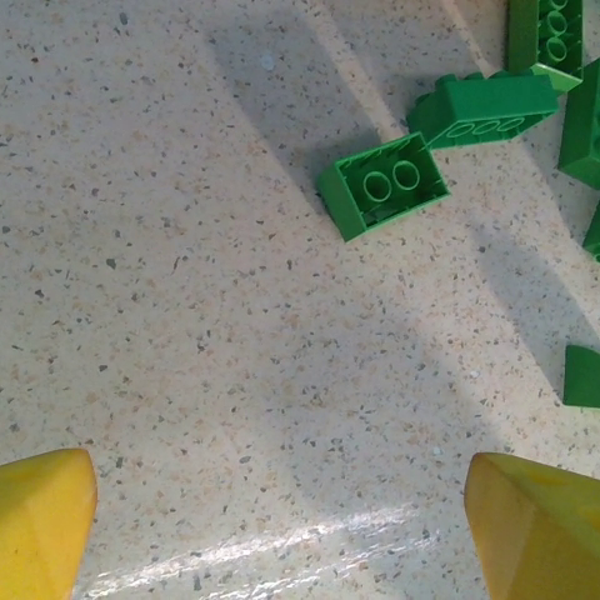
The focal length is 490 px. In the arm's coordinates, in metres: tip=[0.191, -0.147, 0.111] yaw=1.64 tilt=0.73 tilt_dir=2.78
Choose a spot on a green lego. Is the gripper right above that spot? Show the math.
Green lego: pixel (376, 186)
Going straight down, the gripper lands at: (189, 432)
Error right in the picture: about 0.074 m
Error up in the picture: about 0.103 m
Picture right, in the arm's axes = (cos(yaw), sin(yaw)) = (cos(1.64), sin(1.64)) = (-0.069, 0.998)
Picture up, in the arm's axes = (-sin(yaw), cos(yaw)) = (-0.998, -0.069)
Move = error right * picture right + error up * picture up = 0.074 * (-0.069, 0.998) + 0.103 * (-0.998, -0.069) = (-0.108, 0.067) m
Goal = tip + move = (0.191, -0.147) + (-0.108, 0.067) = (0.083, -0.080) m
Length of the move = sqrt((-0.108)^2 + 0.067^2) = 0.127 m
Lined up (within 0.02 m)? 0.127 >= 0.02, so no
